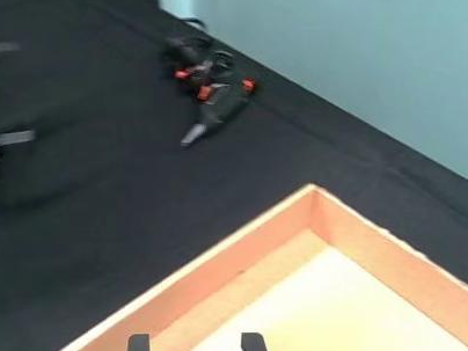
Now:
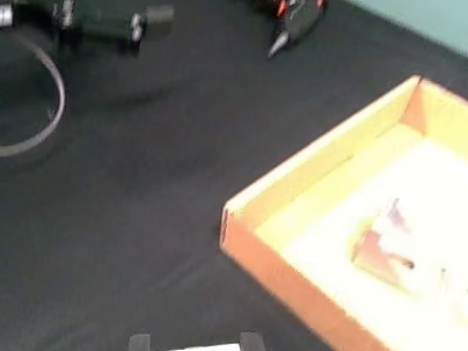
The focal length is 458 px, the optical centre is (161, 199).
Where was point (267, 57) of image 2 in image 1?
[181, 147]
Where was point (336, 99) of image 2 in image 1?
[244, 197]
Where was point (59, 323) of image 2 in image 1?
out of view
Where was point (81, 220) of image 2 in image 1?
out of view
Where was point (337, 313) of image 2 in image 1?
out of view
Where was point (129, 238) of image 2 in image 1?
out of view
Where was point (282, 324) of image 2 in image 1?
out of view
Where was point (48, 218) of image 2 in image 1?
out of view
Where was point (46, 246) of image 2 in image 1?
out of view
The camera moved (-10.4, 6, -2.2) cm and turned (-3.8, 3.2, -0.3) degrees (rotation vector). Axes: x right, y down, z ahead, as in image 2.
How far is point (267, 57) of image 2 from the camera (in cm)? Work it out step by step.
Match in image 1: (181, 147)
Lens distortion: small
Corrected for the turn = (181, 147) rotated by (3.8, -3.2, 0.3) degrees = (156, 116)
Disparity in x = 156 - 267 = -111 px
Pixels from centre = 156 - 161 = -5 px
Depth = (focal length * move right - pixels from centre * move ahead) / disparity = (458 * (-10.4) - (-5) * (-2.2)) / (-111) = (-4763.2 - 11) / (-111) = -4774.2 / (-111) = 43.0 cm
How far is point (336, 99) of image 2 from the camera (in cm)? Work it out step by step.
Match in image 1: (244, 197)
Lens distortion: small
Corrected for the turn = (244, 197) rotated by (3.8, -3.2, 0.3) degrees = (218, 167)
Disparity in x = 218 - 336 = -118 px
Pixels from centre = 218 - 161 = 57 px
Depth = (focal length * move right - pixels from centre * move ahead) / disparity = (458 * (-10.4) - 57 * (-2.2)) / (-118) = (-4763.2 - (-125.4)) / (-118) = -4637.8 / (-118) = 39.3 cm
